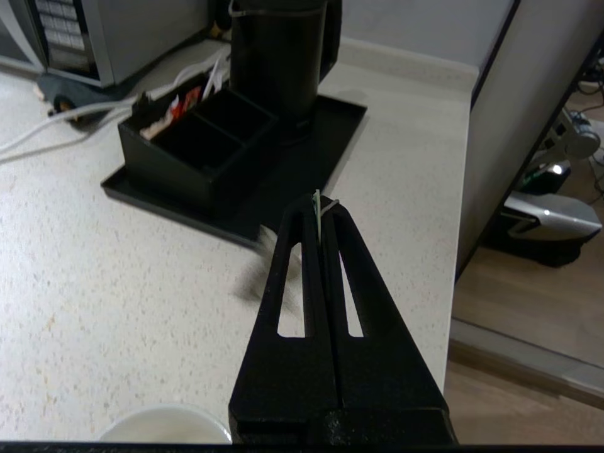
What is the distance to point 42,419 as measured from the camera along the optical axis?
0.300 m

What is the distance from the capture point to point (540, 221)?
1.620 meters

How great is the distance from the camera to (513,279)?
166.1cm

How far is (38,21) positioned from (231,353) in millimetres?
538

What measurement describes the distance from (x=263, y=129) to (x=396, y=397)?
18.20 inches

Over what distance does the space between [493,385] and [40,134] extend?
135.0 cm

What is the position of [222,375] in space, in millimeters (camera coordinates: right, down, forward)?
(-67, 127, 343)

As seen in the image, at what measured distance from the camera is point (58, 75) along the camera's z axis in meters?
0.599

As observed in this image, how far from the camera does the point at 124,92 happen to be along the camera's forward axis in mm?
635

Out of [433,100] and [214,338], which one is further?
[433,100]

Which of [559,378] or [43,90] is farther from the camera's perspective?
[559,378]

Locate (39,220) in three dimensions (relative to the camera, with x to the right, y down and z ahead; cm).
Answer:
(-29.1, -0.7, 44.0)

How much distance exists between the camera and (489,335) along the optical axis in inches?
47.90

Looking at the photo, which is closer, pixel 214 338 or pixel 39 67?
pixel 214 338

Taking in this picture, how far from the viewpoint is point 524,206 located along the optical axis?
1.641 metres

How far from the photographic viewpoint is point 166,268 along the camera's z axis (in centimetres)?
41.5

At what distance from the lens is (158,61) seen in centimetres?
73.1

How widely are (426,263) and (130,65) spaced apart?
531 mm

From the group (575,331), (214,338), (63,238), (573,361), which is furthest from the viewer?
(575,331)

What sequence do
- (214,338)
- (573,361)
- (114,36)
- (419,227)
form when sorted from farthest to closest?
(573,361) → (114,36) → (419,227) → (214,338)

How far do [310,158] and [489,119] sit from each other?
17.56 inches

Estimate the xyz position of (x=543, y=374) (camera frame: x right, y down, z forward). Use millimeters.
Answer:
(719, 443, 1244)

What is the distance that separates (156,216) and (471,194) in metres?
0.723
